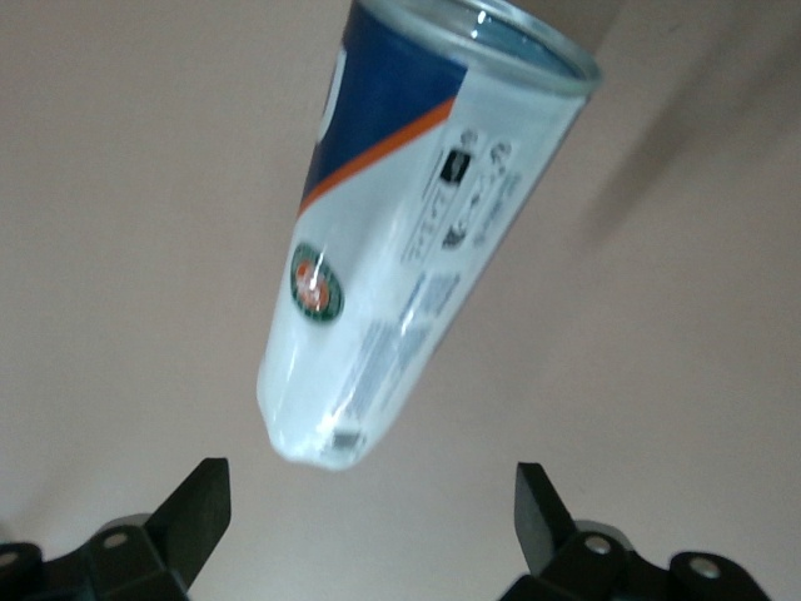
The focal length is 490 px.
[request] How far are the gripper fingertips from the can? Give it in centimetres. Tell me briefly.
[reply] 12 centimetres away.
